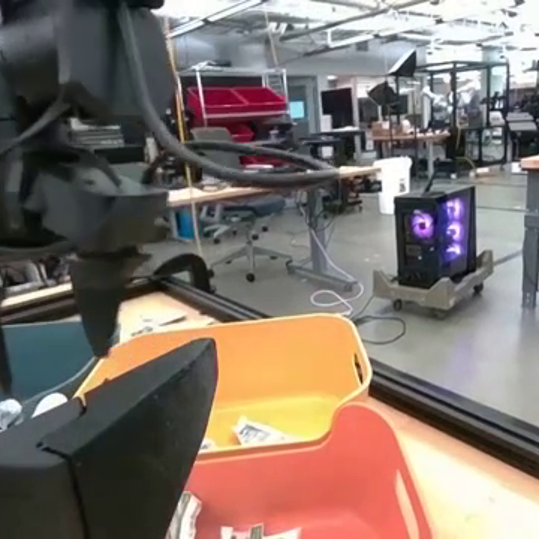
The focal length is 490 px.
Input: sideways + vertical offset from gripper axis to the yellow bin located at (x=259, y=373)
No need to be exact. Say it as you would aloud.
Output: Eight centimetres to the left, nineteen centimetres down.
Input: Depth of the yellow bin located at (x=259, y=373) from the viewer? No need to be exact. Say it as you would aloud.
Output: Forty-four centimetres.
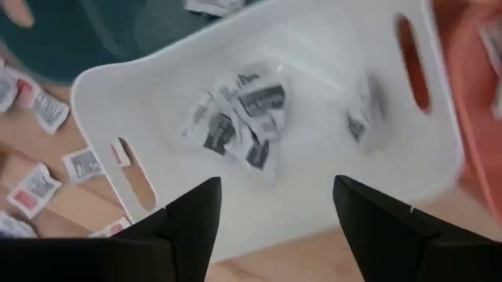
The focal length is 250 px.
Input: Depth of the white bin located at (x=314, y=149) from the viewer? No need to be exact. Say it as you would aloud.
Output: Twenty-two centimetres.
